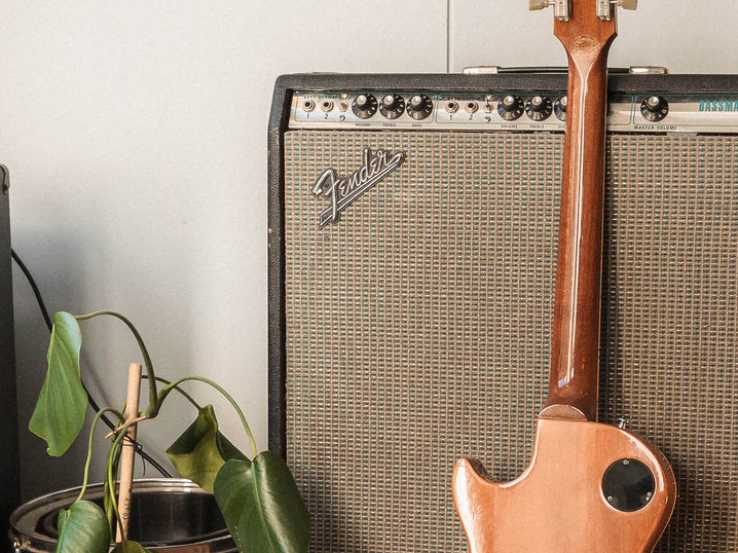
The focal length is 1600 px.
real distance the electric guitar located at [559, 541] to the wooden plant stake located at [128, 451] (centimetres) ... 54
